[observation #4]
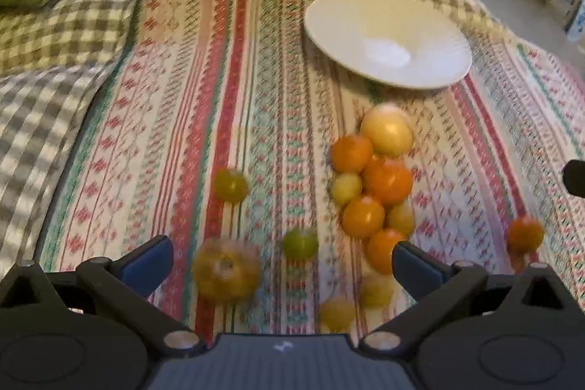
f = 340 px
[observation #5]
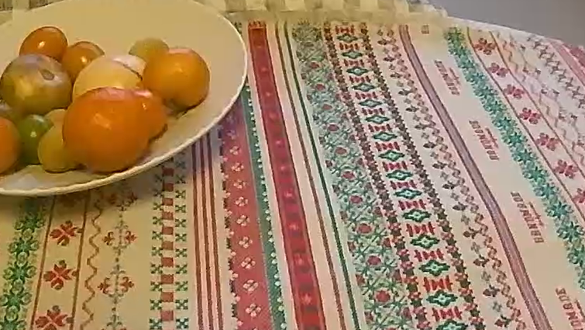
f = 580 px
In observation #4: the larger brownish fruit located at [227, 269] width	45 millimeters.
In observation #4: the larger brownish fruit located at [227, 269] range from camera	208 millimeters.
